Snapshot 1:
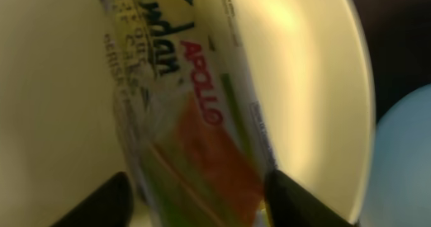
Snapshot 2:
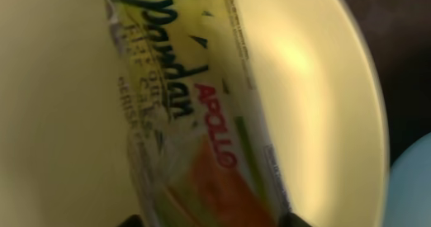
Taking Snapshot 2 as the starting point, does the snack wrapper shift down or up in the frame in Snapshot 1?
Up
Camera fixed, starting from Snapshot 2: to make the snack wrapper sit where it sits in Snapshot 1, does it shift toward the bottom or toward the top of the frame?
Toward the top
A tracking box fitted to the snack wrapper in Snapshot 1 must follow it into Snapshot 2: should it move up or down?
Down
